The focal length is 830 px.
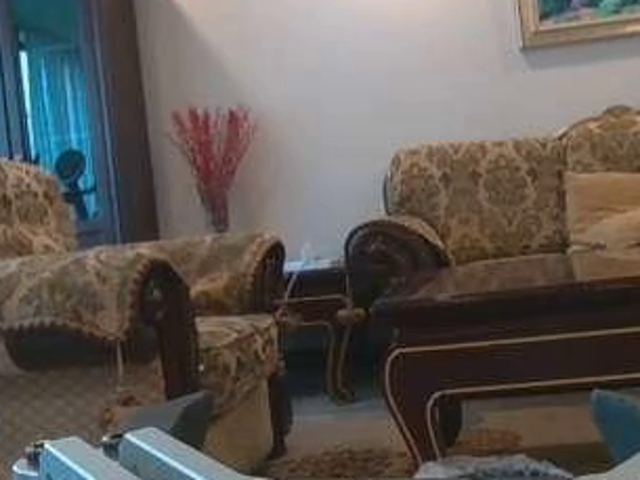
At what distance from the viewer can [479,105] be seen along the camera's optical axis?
147.76 inches

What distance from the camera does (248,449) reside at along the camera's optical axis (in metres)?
2.175

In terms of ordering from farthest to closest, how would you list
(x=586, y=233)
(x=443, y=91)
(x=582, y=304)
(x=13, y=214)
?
(x=443, y=91)
(x=586, y=233)
(x=13, y=214)
(x=582, y=304)

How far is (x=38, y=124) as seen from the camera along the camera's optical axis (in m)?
3.754

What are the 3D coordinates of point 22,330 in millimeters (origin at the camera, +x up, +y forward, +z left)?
(-161, 1506, 527)

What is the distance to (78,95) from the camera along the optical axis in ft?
12.181

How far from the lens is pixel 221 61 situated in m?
3.962

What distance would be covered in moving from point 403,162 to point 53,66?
1619mm

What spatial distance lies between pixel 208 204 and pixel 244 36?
829 millimetres

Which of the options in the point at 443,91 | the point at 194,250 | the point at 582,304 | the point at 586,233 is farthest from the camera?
the point at 443,91

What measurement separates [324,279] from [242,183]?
3.413 feet

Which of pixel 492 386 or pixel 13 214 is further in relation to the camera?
pixel 13 214

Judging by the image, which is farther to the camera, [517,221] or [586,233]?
[517,221]

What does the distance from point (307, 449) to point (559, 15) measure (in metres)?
2.303

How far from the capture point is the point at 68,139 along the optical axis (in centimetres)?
374.0

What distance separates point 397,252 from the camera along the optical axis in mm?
2918

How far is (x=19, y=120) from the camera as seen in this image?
3710 mm

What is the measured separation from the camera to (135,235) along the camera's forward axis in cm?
370.4

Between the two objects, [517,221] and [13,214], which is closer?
[13,214]

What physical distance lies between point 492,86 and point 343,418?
1.723 metres

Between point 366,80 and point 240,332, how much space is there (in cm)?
211.6

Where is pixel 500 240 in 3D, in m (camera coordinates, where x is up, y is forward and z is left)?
(-0.001, 3.405, -0.757)

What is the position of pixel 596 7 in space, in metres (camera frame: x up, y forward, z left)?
(1.051, 3.648, -1.257)
